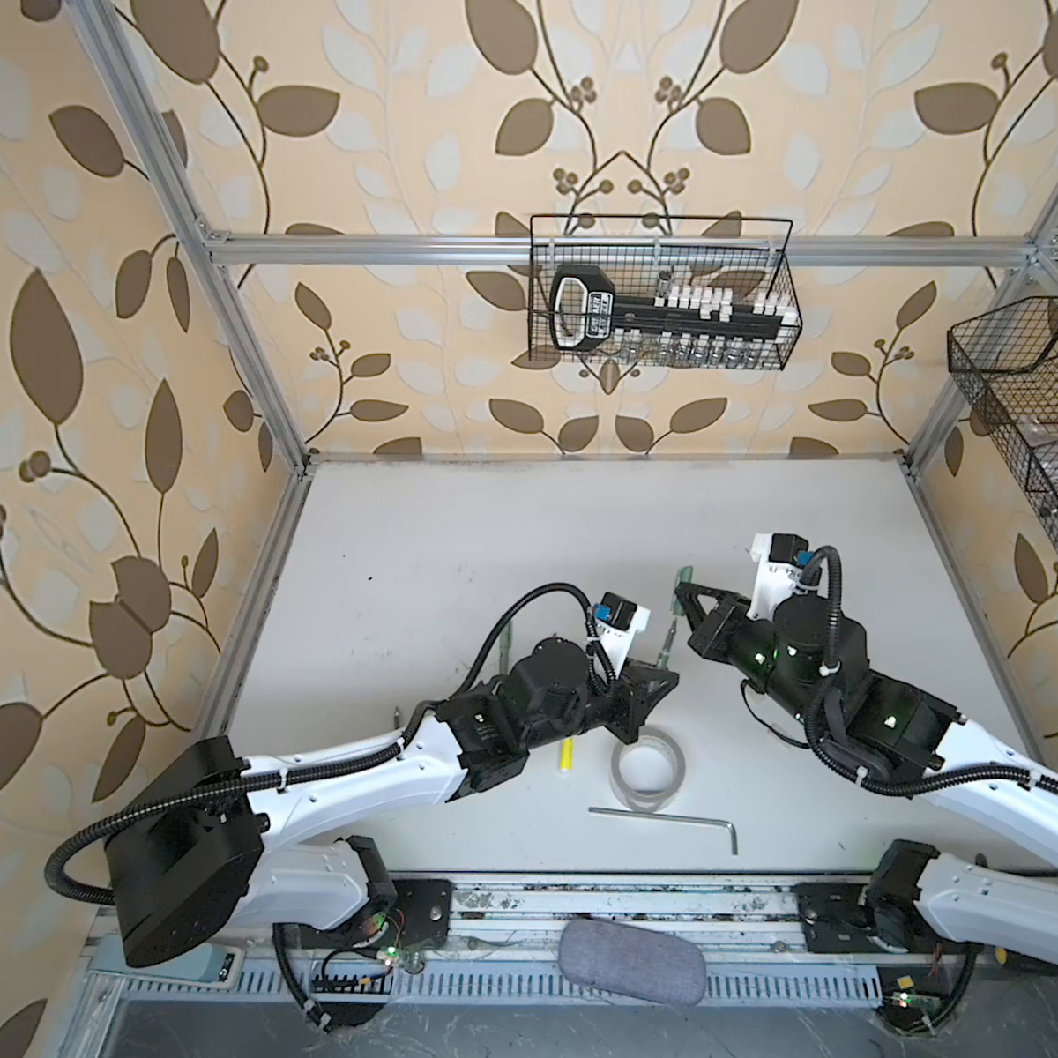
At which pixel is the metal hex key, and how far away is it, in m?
(670, 817), 0.827 m
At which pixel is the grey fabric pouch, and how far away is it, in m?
(636, 963), 0.692 m
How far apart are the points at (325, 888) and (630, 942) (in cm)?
33.8
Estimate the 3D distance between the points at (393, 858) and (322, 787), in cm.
44.2
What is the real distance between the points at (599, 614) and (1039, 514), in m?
0.520
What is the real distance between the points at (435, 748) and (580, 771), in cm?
35.4
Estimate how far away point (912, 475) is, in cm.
123.0
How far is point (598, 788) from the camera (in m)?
0.849
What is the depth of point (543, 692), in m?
0.580
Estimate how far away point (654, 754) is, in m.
0.871
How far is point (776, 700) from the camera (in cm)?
59.2
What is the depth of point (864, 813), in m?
0.821
